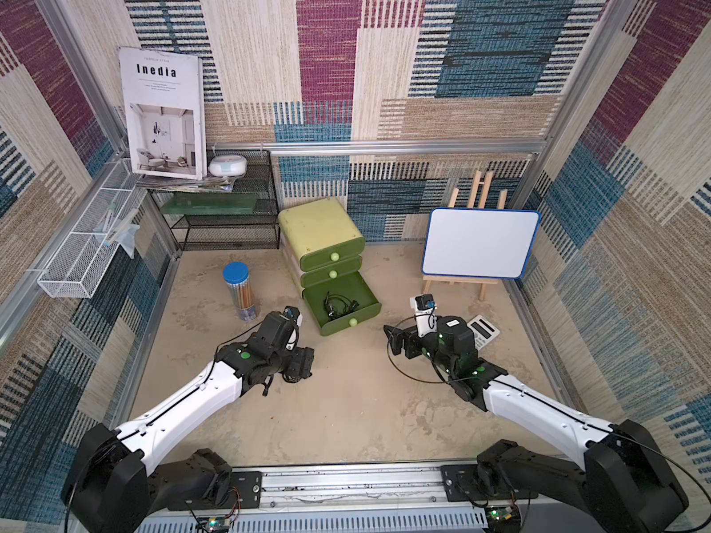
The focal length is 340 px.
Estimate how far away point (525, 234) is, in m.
0.955
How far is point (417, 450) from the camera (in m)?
0.805
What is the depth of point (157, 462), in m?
0.438
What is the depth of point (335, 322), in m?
0.951
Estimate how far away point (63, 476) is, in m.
0.732
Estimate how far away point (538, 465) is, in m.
0.571
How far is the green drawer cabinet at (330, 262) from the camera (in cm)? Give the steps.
Real size ≈ 40.4 cm
Endpoints: (309, 198), (351, 325)
Size in pixels = sqrt((351 - 309)^2 + (325 - 198)^2) = 134 px
Distance = focal length * real size / size in pixels = 340 * 40.4 / 134 = 102.5 cm
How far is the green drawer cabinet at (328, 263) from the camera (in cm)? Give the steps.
Real size ≈ 22.1 cm
Endpoints: (292, 275), (364, 251)
Size in pixels = sqrt((364 - 292)^2 + (275 - 251)^2) = 76 px
Distance = focal length * real size / size in pixels = 340 * 22.1 / 76 = 98.9 cm
